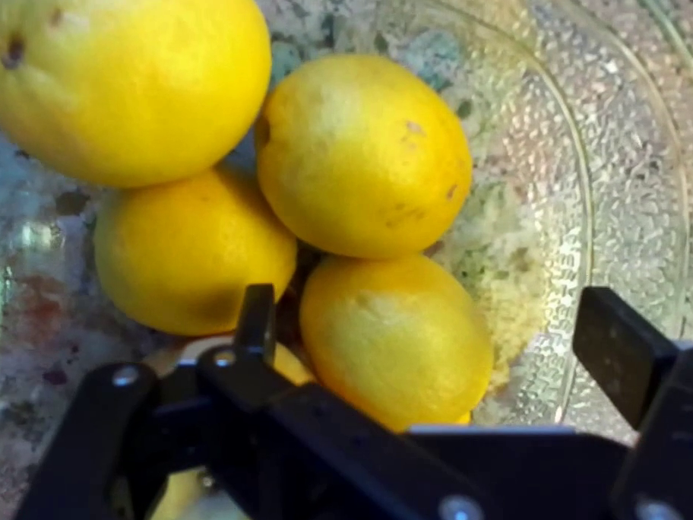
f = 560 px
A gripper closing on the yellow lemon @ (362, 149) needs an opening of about 60 millimetres.
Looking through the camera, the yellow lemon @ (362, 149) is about 143 millimetres away.
